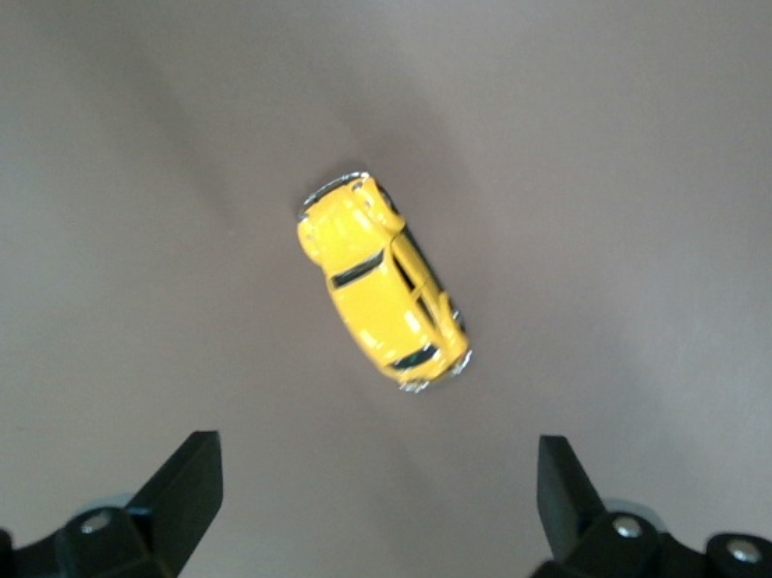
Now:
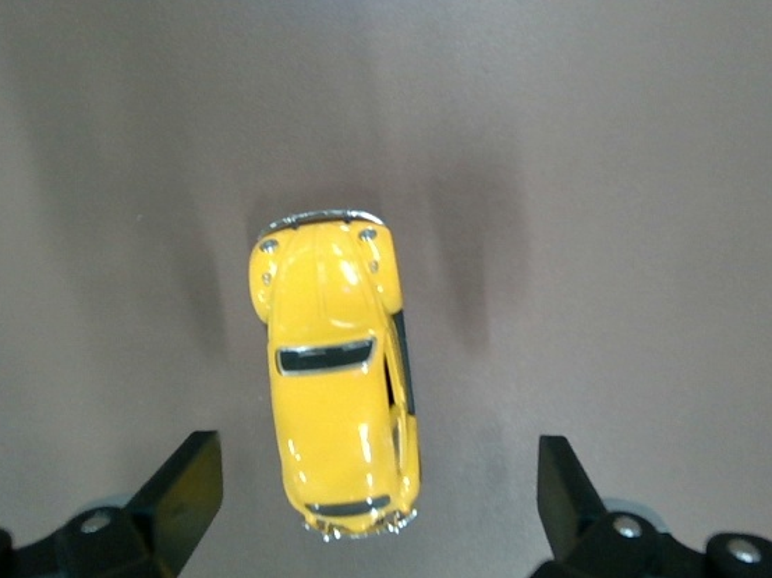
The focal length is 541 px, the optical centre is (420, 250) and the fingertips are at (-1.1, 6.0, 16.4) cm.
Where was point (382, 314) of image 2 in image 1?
[385, 233]
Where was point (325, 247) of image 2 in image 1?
[337, 204]
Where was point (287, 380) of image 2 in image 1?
[340, 293]
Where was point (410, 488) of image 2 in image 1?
[455, 338]
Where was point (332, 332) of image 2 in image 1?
[358, 255]
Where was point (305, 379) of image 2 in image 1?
[349, 287]
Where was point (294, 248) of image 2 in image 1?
[319, 212]
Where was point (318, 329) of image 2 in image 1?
[349, 257]
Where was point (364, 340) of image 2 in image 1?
[377, 253]
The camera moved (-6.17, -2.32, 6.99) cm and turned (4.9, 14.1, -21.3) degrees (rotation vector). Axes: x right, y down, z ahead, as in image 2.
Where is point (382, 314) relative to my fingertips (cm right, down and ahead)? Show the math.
Match in image 1: (385, 233)
Lens distortion: small
With the camera's turn undone = (385, 233) rotated by (-4.9, -14.1, 21.3) degrees = (250, 241)
Parallax in x = 250 − 382 = -132 px
Pixels from centre = 250 − 420 = -170 px
Depth = (focal length × move right − pixels from centre × move ahead) / parallax = (541 × (-6.17) − (-170) × 6.99) / (-132) = (-3337.97 − (-1188.3)) / (-132) = -2149.67 / (-132) = 16.3 cm
Right of the camera = (x − centre x) × depth / focal length = (382 − 420) × 16.3 / 541 = -1.1 cm
Down from the camera = (y − centre y) × depth / focal length = (314 − 250) × 16.3 / 541 = 1.9 cm
Offset = (right, down, depth) − fingertips = (-1.1, 1.9, 16.3) − (-1.1, 6.0, 16.4) = (0.0, -4.1, -0.1) cm
Between the fingers? no
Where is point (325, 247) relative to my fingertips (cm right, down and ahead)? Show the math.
Match in image 1: (337, 204)
Lens distortion: small
With the camera's turn undone = (337, 204) rotated by (-4.9, -14.1, 21.3) degrees = (212, 194)
Parallax in x = 212 − 325 = -113 px
Pixels from centre = 212 − 420 = -208 px
Depth = (focal length × move right − pixels from centre × move ahead) / parallax = (541 × (-6.17) − (-208) × 6.99) / (-113) = (-3337.97 − (-1453.92)) / (-113) = -1884.05 / (-113) = 16.7 cm
Right of the camera = (x − centre x) × depth / focal length = (325 − 420) × 16.7 / 541 = -2.9 cm
Down from the camera = (y − centre y) × depth / focal length = (247 − 250) × 16.7 / 541 = -0.1 cm
Offset = (right, down, depth) − fingertips = (-2.9, -0.1, 16.7) − (-1.1, 6.0, 16.4) = (-1.8, -6.1, 0.3) cm
Between the fingers? no
